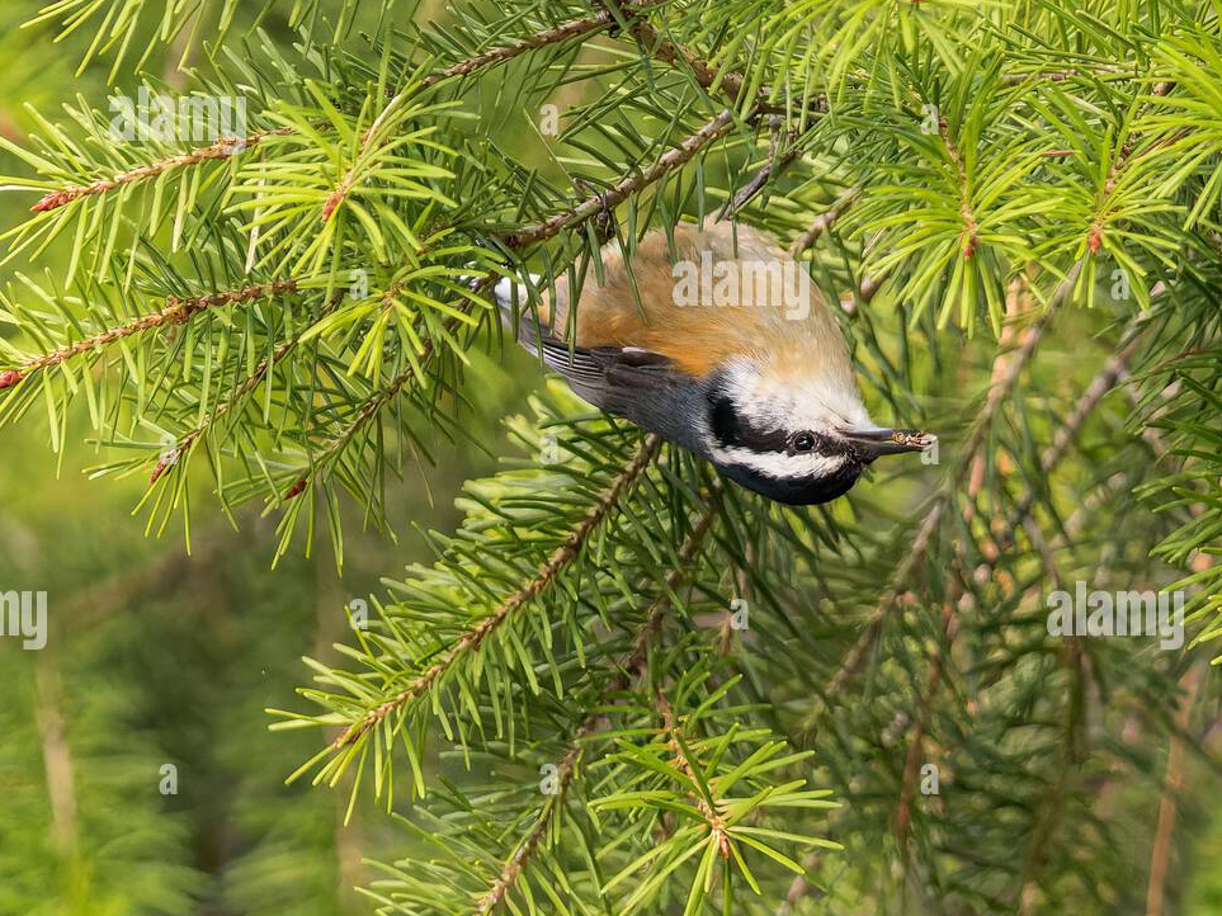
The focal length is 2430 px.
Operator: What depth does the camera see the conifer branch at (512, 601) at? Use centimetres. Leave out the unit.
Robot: 57.7
